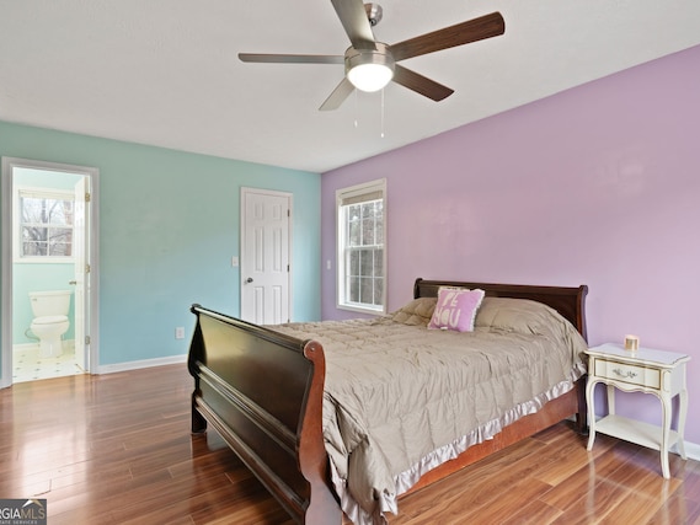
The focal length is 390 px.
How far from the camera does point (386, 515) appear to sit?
1.82 meters

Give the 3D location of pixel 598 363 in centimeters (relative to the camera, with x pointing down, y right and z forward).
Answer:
(64, 159, 244)

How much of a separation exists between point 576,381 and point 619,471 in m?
0.65

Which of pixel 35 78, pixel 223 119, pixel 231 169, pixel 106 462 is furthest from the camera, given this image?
pixel 231 169

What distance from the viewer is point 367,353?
220cm

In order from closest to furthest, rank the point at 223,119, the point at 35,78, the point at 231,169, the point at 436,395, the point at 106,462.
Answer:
the point at 436,395 → the point at 106,462 → the point at 35,78 → the point at 223,119 → the point at 231,169

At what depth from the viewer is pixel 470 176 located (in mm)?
3692

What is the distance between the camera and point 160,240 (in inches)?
179

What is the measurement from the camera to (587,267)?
9.31ft

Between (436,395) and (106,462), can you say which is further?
(106,462)

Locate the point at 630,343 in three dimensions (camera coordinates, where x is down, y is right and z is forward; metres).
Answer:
(0.51, 1.78, 2.41)

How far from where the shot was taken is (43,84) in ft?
9.63

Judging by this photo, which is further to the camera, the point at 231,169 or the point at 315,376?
the point at 231,169

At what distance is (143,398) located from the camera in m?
3.44

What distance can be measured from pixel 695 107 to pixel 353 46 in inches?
85.3

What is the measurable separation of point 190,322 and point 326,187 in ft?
8.57

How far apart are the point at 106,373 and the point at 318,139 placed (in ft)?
11.0

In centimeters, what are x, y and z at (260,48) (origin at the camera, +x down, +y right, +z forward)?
(-132, -55, 243)

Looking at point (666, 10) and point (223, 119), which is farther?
point (223, 119)

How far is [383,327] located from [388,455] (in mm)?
1549

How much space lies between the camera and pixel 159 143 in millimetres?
4364

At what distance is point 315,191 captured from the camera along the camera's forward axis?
19.1ft

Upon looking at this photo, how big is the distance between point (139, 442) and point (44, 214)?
172 inches
